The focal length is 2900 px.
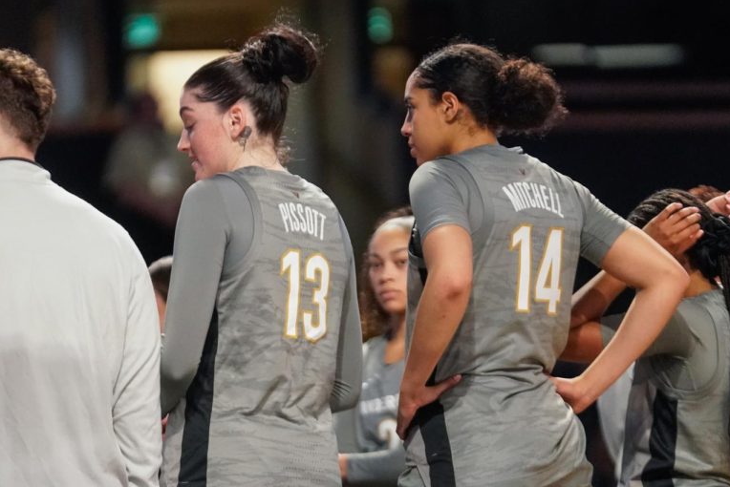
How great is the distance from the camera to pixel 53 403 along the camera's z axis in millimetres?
4878

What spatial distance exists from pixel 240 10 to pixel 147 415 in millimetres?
11419

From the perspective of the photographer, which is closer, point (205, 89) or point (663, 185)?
point (205, 89)

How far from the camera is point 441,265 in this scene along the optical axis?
553cm

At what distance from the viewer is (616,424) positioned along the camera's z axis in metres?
7.32

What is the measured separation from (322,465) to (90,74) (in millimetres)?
9684

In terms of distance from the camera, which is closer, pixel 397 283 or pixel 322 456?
pixel 322 456

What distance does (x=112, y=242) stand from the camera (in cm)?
516

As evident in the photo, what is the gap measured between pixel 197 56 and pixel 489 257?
9.94 metres

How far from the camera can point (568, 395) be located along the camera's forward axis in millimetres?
5951

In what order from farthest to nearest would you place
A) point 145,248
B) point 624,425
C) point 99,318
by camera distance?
point 145,248
point 624,425
point 99,318

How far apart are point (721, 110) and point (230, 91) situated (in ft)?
33.2

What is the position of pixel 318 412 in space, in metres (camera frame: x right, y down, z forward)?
(-0.09, 0.32, 5.52)

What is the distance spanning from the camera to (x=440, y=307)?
5.52 metres

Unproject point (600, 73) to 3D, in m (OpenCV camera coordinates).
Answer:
(1.28, -0.92, 15.75)

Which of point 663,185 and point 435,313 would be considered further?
point 663,185

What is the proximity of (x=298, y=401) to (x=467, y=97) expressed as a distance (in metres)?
0.87

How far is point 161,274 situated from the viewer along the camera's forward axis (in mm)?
7653

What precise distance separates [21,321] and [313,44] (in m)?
1.27

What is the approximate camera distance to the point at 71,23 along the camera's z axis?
15099 millimetres

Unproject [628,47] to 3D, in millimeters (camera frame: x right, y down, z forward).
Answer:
(1443, -1077, 15950)

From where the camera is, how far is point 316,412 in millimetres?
5510

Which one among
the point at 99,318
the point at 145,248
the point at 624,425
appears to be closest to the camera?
the point at 99,318
